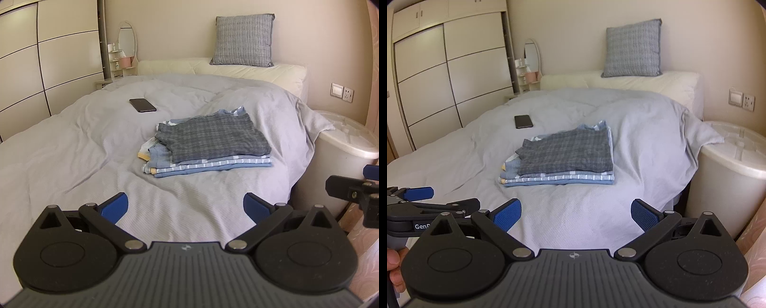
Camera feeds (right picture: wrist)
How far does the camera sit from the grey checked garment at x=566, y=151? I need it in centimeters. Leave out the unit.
47.8
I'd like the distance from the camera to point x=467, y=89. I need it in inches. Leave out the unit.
78.1
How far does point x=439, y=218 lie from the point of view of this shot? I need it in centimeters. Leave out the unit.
7.2
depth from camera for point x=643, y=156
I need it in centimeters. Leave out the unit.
48.9
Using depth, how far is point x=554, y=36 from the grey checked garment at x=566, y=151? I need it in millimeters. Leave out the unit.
1615
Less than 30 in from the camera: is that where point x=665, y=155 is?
yes
